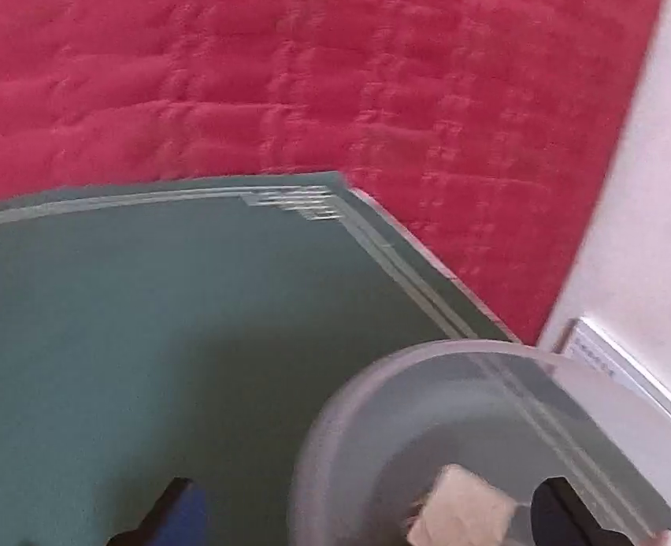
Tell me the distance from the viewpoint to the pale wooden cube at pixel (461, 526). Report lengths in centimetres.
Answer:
roughly 15.5 cm
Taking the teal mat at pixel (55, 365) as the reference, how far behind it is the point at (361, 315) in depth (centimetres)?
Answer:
roughly 8.7 cm
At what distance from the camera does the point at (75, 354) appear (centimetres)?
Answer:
roughly 23.3 cm
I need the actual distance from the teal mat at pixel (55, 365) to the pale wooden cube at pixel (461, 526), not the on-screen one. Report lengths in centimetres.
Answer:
roughly 21.2 cm
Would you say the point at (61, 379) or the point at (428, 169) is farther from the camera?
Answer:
the point at (428, 169)
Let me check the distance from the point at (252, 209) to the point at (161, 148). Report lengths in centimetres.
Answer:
roughly 10.9 cm
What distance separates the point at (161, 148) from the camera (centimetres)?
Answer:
roughly 42.1 cm
